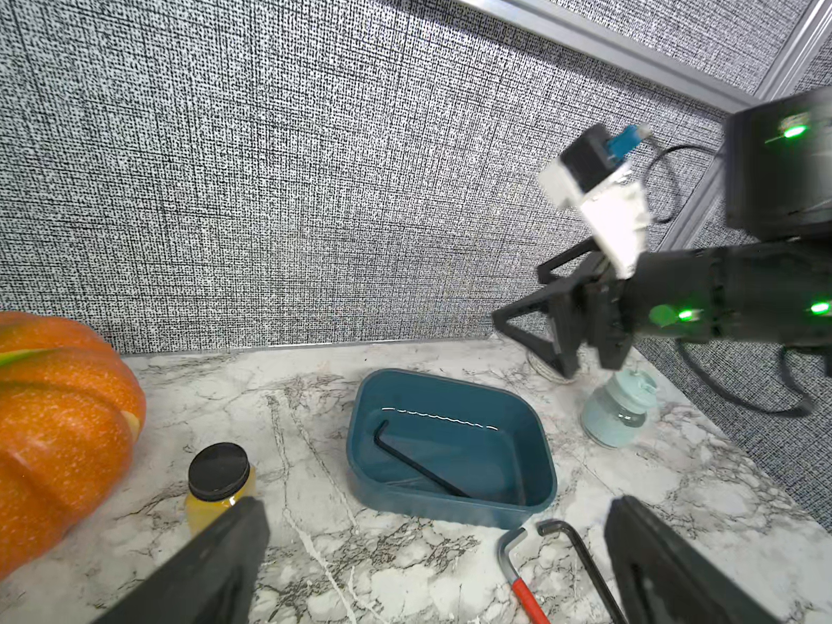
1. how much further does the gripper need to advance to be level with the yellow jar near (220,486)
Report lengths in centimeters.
~12.9 cm
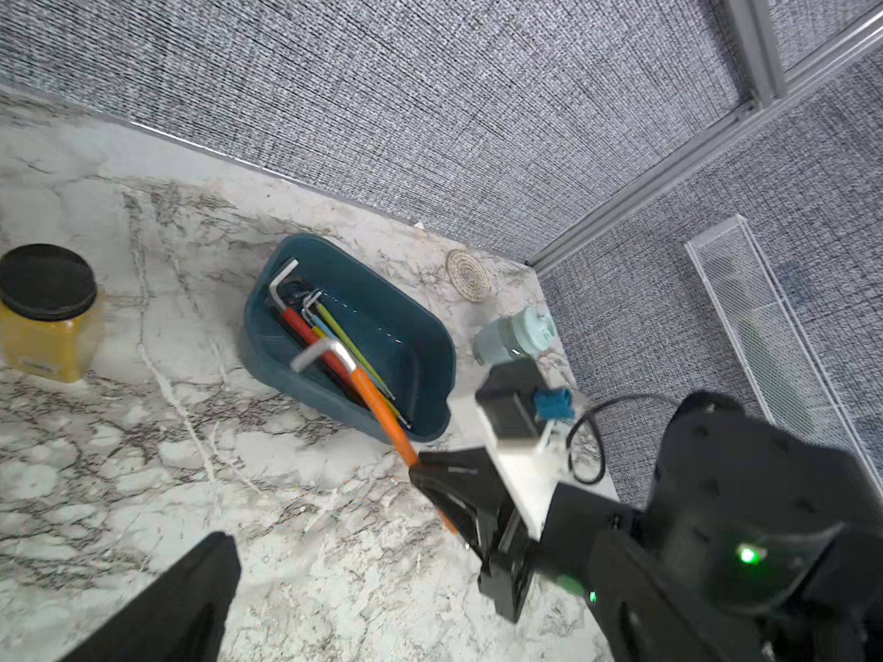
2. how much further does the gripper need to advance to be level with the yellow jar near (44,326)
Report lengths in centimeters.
~13.3 cm
